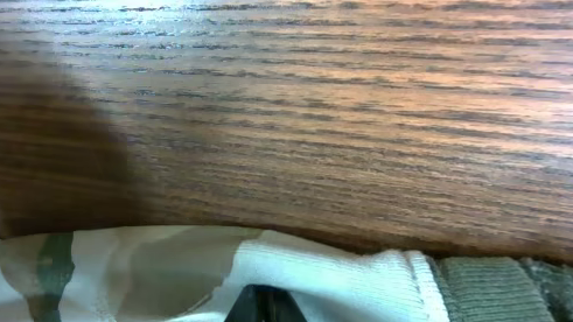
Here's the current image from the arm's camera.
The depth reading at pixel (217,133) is 9 centimetres.
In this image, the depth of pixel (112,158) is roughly 10 centimetres.
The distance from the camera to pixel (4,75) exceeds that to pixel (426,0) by 3 centimetres.
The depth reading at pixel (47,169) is 11 centimetres.
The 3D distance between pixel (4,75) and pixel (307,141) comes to 9 centimetres.
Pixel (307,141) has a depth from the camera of 8 centimetres.
